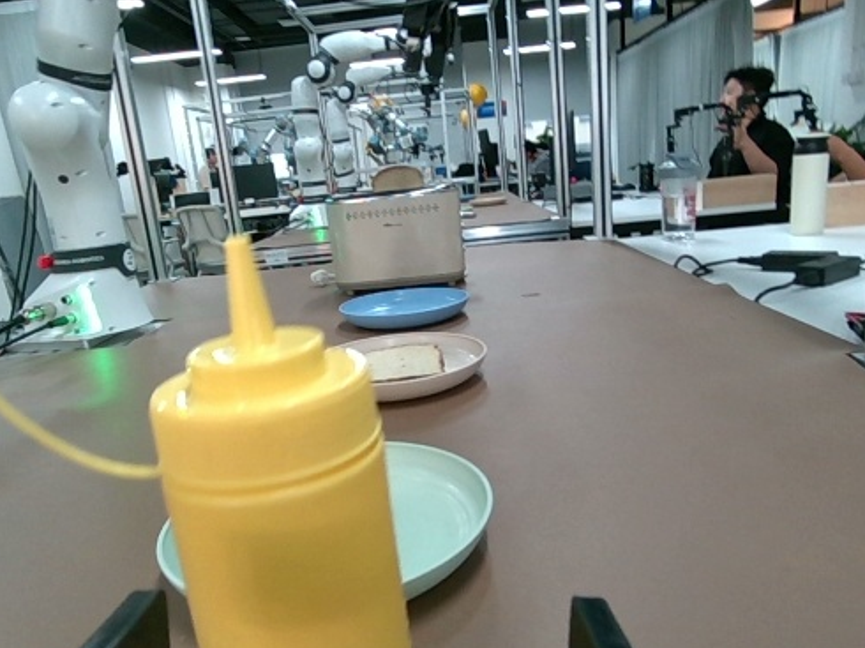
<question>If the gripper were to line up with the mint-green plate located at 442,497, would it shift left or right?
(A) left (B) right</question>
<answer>(B)</answer>
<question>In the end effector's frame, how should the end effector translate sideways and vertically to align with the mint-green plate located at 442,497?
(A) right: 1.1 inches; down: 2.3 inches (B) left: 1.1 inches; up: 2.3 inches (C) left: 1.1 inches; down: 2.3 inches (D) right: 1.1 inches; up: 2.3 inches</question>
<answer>(A)</answer>
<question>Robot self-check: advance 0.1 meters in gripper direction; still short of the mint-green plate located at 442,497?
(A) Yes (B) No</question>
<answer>(A)</answer>
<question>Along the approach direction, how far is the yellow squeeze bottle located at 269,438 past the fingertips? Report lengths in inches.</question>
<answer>0.2 inches</answer>
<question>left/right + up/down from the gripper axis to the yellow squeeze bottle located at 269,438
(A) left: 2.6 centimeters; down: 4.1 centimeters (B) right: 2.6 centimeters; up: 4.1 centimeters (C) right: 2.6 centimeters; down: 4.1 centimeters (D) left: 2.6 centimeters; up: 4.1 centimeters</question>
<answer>(D)</answer>
